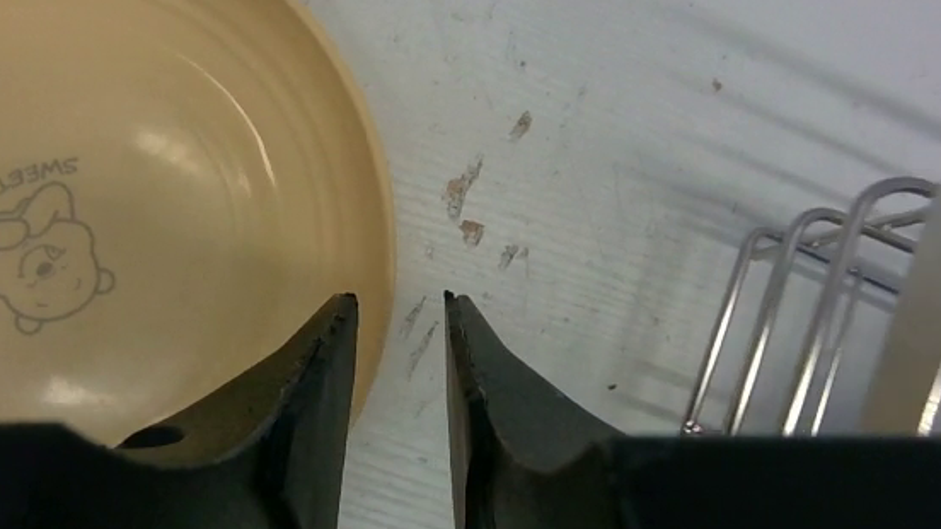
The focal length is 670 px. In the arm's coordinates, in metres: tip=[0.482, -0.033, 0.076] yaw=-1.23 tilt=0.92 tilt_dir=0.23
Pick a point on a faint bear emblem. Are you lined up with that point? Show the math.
Faint bear emblem: pixel (33, 251)
Going straight down, the gripper lands at: (376, 324)
Offset right in the image: about -0.099 m
Offset up in the image: about 0.020 m
Image right, in the arm's axes = (cos(yaw), sin(yaw)) = (cos(-1.23), sin(-1.23)) = (0.334, -0.942)
Image up, in the arm's axes = (-sin(yaw), cos(yaw)) = (0.942, 0.334)
Move = offset right * image right + offset up * image up = -0.099 * (0.334, -0.942) + 0.020 * (0.942, 0.334) = (-0.014, 0.100) m
Goal = tip + move = (0.482, -0.033) + (-0.014, 0.100) = (0.468, 0.067) m
Distance to move = sqrt((-0.014)^2 + 0.100^2) = 0.101 m
Lined up (within 0.02 m)? 0.101 >= 0.02, so no
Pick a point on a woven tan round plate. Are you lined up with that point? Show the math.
Woven tan round plate: pixel (132, 166)
Going straight down, the gripper lands at: (376, 324)
Offset right in the image: about -0.073 m
Offset up in the image: about 0.046 m
Image right, in the arm's axes = (cos(yaw), sin(yaw)) = (cos(-1.23), sin(-1.23)) = (0.334, -0.942)
Image up, in the arm's axes = (-sin(yaw), cos(yaw)) = (0.942, 0.334)
Move = offset right * image right + offset up * image up = -0.073 * (0.334, -0.942) + 0.046 * (0.942, 0.334) = (0.019, 0.084) m
Goal = tip + move = (0.482, -0.033) + (0.019, 0.084) = (0.501, 0.051) m
Distance to move = sqrt(0.019^2 + 0.084^2) = 0.086 m
Lined up (within 0.02 m)? 0.086 >= 0.02, so no
